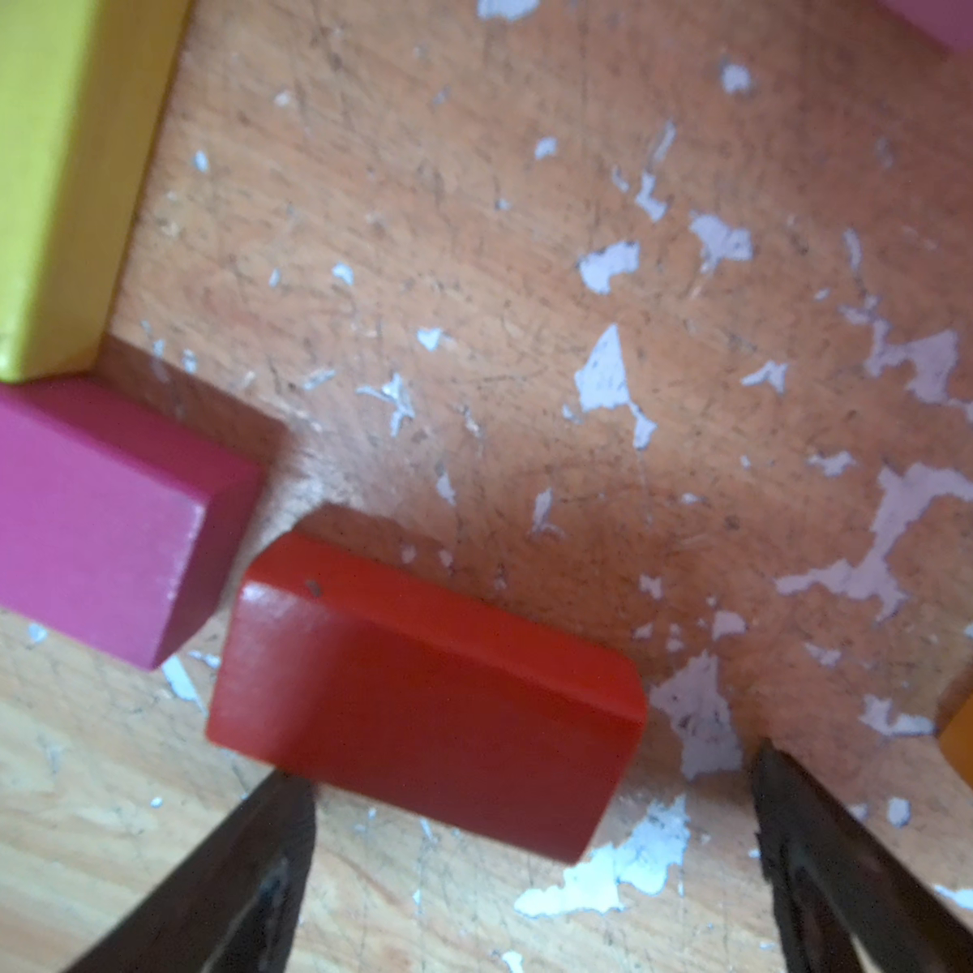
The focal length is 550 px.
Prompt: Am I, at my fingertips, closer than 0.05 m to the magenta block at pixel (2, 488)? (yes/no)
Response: no

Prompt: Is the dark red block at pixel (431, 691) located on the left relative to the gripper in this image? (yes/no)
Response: yes

